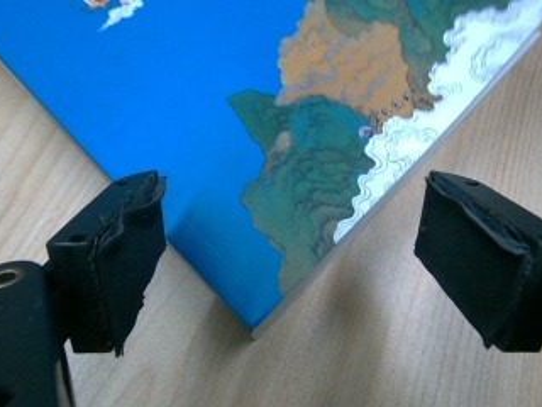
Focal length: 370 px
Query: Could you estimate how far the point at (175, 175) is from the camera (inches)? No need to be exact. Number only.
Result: 4
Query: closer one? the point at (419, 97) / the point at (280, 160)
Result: point at (280, 160)
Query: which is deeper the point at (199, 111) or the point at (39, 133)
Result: point at (39, 133)
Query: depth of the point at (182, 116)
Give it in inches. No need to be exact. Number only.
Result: 4
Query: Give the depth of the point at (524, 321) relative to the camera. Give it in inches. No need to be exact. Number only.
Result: 3
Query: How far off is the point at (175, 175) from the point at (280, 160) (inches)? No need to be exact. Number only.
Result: 1
